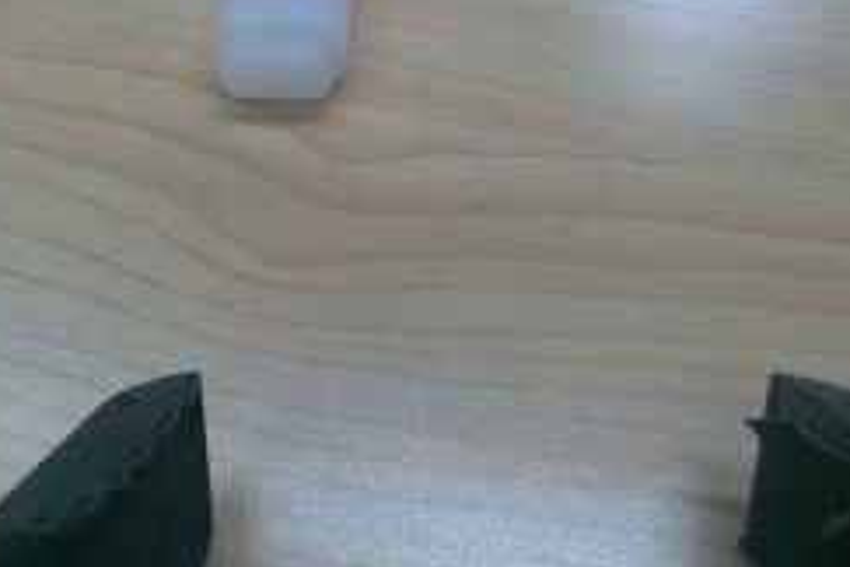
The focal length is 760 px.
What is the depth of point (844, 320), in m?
0.122
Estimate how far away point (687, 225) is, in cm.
13.1
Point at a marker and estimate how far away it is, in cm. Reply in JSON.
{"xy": [278, 36], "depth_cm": 13.5}
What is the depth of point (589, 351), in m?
0.119
